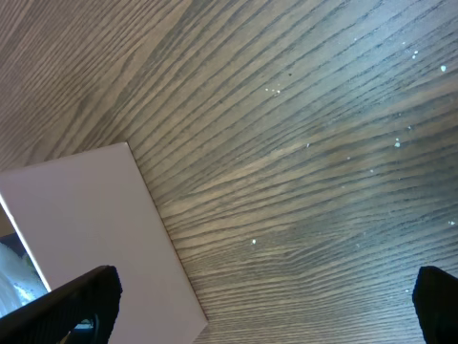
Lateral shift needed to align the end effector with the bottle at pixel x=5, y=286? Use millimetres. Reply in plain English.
Compared with the fingertips, the bottle at pixel x=5, y=286 sits off to the side by 167mm left.

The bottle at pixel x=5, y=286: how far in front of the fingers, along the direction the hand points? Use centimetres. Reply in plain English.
The bottle at pixel x=5, y=286 lies ahead of the gripper tips, along the gripper axis, by 7.6cm.

